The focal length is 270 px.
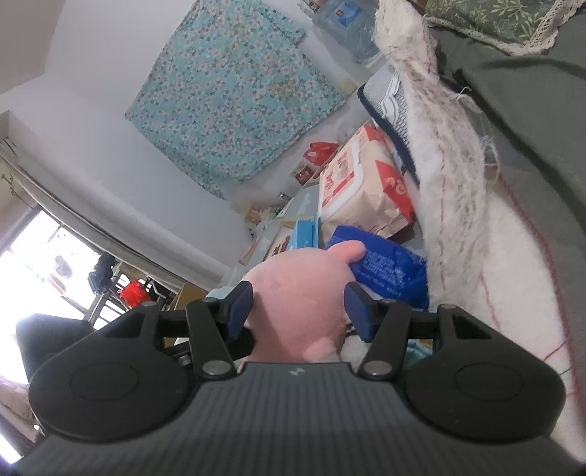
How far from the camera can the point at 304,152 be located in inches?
65.46

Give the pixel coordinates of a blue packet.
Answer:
(384,267)

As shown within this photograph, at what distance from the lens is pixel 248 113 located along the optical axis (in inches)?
65.04

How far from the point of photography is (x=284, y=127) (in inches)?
67.04

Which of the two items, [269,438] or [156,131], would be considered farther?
[156,131]

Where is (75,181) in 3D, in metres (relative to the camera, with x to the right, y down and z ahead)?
(-1.868, -0.425, 1.690)

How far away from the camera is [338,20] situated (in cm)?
110.1

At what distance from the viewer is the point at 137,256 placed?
6.546ft

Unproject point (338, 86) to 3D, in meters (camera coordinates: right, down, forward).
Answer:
(0.252, -0.919, 1.532)

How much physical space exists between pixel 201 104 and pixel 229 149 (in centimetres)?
38.0

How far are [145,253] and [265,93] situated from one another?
1553 mm

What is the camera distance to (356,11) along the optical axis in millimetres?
1080

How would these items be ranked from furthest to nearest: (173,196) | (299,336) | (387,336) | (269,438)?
1. (173,196)
2. (299,336)
3. (387,336)
4. (269,438)

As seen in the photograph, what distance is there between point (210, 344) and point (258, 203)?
2039 mm

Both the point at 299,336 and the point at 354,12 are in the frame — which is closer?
the point at 299,336

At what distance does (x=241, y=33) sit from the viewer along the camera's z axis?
1.317 metres

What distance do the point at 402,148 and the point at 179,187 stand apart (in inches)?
82.82

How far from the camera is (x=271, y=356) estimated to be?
0.400 ft
